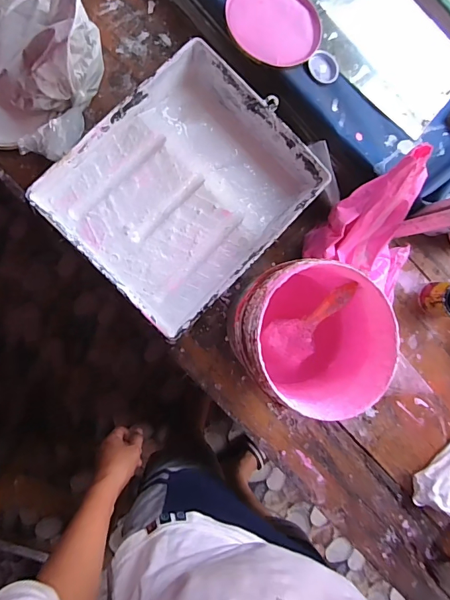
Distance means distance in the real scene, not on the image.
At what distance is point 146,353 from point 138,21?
96.7cm

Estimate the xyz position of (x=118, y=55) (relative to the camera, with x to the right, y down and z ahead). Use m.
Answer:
(-0.168, -0.389, 0.587)

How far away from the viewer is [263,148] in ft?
2.06

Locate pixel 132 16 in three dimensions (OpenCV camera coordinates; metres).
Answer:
(-0.147, -0.453, 0.588)

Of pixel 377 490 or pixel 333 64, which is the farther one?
pixel 377 490

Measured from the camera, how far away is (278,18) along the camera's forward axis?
1.851ft

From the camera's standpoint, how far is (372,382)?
19.56 inches

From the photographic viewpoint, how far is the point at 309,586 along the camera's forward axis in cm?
41.7

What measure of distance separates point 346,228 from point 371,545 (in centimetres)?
51.1

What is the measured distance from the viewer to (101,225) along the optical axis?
22.15 inches

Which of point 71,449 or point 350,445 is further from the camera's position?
point 71,449

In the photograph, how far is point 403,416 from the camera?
2.253ft

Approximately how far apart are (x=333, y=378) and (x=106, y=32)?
24.80 inches

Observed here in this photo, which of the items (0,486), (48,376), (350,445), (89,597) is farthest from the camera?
(48,376)

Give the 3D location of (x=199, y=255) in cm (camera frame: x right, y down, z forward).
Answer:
(-3.9, -6.9, 59.3)

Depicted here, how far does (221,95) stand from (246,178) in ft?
0.45

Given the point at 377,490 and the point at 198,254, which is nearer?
the point at 198,254

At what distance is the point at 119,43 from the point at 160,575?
745 millimetres

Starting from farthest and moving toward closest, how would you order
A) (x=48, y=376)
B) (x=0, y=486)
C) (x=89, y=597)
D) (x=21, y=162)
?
(x=48, y=376), (x=0, y=486), (x=21, y=162), (x=89, y=597)

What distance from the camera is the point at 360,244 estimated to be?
603 millimetres

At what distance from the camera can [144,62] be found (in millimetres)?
596

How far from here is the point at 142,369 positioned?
1.33m

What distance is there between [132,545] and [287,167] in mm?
588
